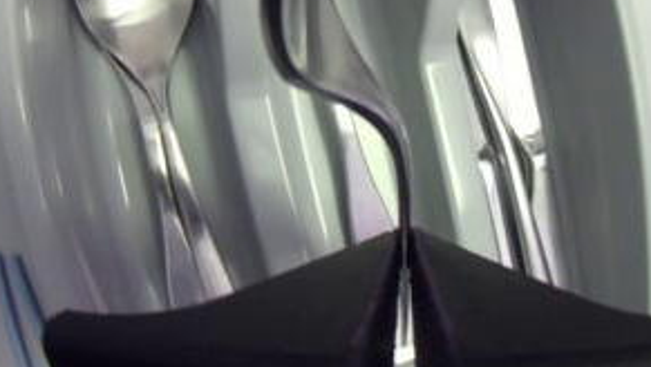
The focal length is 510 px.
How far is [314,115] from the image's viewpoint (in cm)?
17.5

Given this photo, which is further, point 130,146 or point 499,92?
point 499,92

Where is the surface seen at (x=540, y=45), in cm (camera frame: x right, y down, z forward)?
(8.6, -5.4, 18.6)

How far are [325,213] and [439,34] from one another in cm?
7.2

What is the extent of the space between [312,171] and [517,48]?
98 millimetres

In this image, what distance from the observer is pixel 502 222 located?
19.3 centimetres

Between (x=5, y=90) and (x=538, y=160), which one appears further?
(x=538, y=160)

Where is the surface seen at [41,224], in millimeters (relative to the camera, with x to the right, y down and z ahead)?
(-72, 13, 115)

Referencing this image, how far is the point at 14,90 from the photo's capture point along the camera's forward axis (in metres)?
0.109

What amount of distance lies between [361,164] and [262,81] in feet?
0.161

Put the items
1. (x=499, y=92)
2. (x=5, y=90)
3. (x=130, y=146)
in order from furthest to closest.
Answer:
(x=499, y=92), (x=130, y=146), (x=5, y=90)

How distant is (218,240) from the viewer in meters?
0.176

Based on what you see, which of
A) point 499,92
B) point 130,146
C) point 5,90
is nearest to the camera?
point 5,90

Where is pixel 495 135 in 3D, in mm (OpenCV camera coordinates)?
(66, -18, 190)

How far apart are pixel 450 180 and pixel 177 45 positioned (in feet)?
0.341

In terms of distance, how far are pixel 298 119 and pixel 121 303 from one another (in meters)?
0.091

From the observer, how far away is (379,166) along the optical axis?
0.183 metres

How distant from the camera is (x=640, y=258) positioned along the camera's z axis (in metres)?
0.168

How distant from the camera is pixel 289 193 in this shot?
0.532 feet

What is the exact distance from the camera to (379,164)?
0.183 meters

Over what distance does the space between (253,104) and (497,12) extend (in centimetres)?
10.7

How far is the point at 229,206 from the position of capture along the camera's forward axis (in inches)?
6.90
